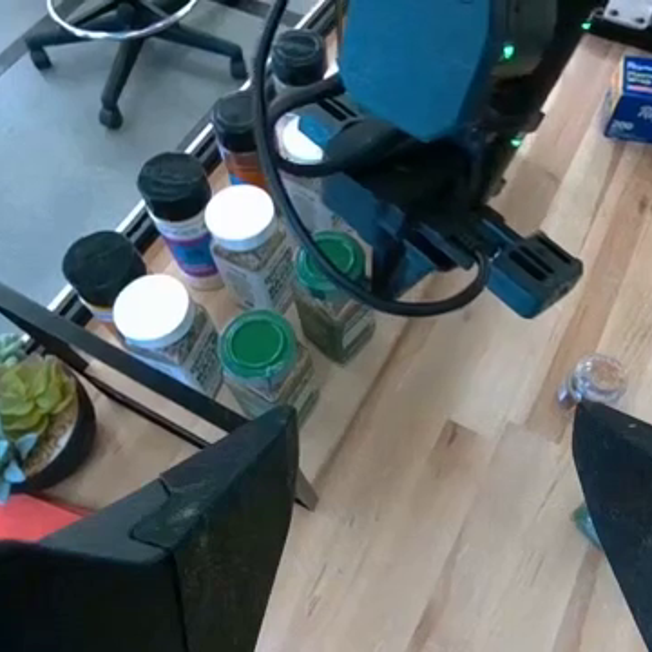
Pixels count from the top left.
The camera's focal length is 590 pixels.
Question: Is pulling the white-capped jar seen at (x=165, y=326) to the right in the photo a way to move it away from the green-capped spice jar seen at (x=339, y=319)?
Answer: No.

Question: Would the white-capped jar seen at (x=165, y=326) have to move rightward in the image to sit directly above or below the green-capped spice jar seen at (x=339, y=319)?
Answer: Yes.

